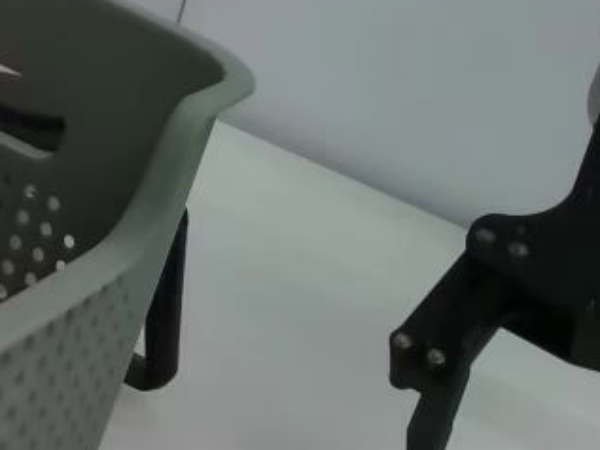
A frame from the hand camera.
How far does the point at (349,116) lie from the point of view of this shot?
Roughly 91.5 cm from the viewpoint.
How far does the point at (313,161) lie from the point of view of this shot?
Roughly 90.9 cm from the viewpoint.
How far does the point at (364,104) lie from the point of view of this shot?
Roughly 90.8 cm from the viewpoint.
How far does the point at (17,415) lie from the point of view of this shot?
Roughly 28.6 cm from the viewpoint.
